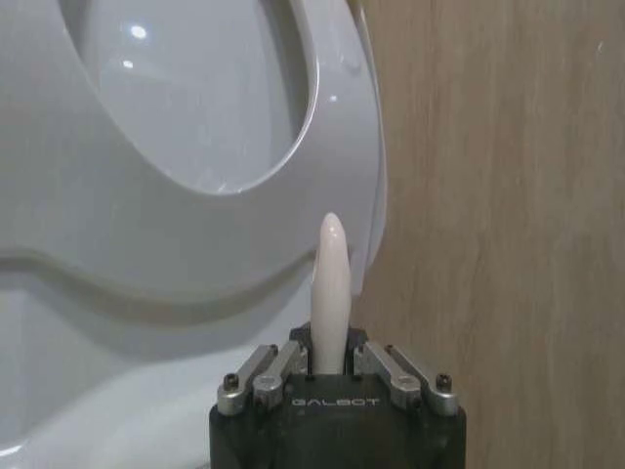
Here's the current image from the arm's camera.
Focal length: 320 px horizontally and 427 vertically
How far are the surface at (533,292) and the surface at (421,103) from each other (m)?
Roughly 0.335 m
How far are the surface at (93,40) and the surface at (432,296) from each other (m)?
Roughly 0.576 m
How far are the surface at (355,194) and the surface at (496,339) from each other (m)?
Roughly 0.371 m
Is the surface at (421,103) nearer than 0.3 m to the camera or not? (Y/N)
N
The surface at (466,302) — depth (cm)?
Roughly 55.6 cm
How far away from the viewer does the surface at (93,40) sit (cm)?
Roughly 24.4 cm
